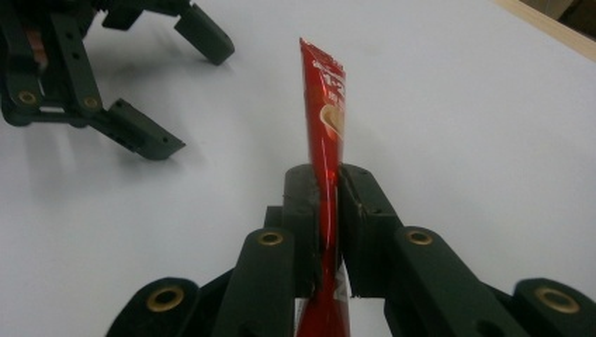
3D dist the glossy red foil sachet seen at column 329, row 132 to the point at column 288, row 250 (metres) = 0.05
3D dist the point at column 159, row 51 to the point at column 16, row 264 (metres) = 0.17
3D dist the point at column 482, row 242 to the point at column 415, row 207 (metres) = 0.04
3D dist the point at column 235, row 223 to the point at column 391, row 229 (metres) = 0.10
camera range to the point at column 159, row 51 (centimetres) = 24
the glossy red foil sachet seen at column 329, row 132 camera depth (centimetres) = 10
